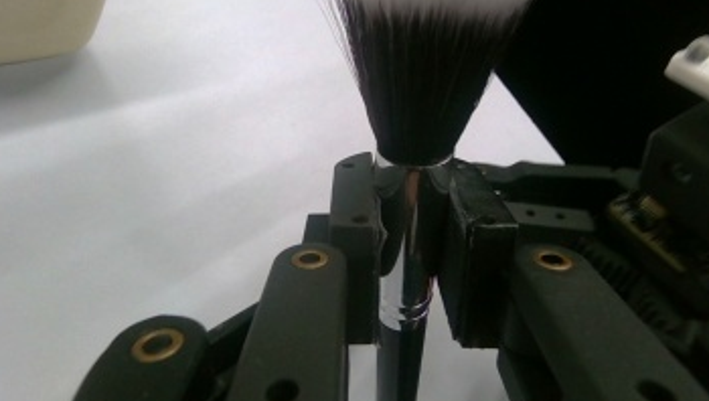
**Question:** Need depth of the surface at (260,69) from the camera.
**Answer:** 10.8 in

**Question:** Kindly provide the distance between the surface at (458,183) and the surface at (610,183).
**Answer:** 3.9 in

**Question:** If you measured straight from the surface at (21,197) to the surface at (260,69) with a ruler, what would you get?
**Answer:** 5.9 in

